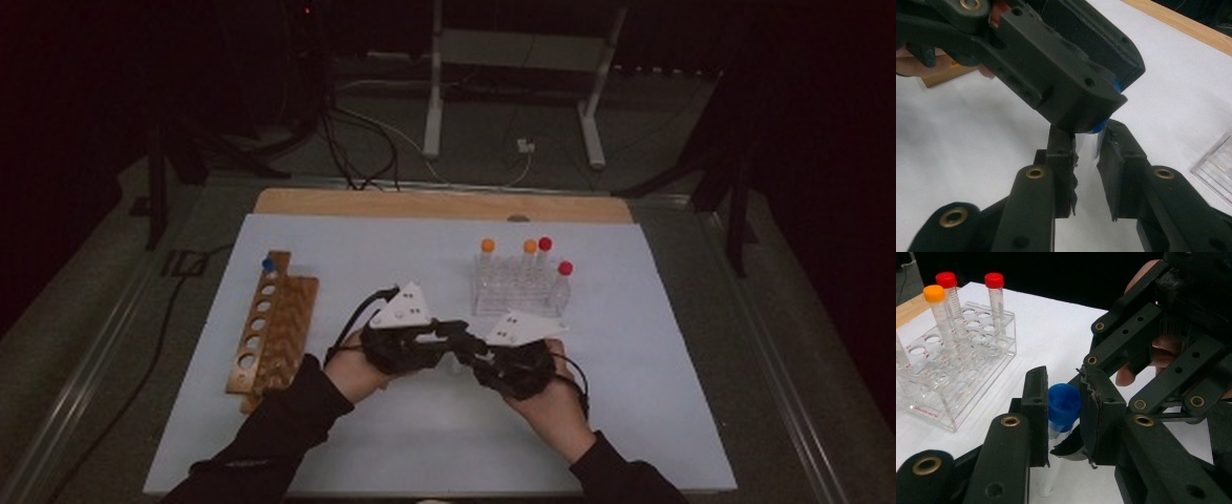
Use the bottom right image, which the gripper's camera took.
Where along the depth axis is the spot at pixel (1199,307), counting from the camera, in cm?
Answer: Maybe 11.5 centimetres.
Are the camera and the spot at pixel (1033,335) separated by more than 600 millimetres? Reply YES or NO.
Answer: NO.
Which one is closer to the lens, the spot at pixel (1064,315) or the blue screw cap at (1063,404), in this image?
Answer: The blue screw cap at (1063,404) is nearer.
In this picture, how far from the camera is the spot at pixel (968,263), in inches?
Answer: 44.8 inches or so.
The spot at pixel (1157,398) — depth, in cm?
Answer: Roughly 10.7 centimetres.
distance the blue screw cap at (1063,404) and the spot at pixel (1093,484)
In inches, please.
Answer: It comes to 6.3 inches.
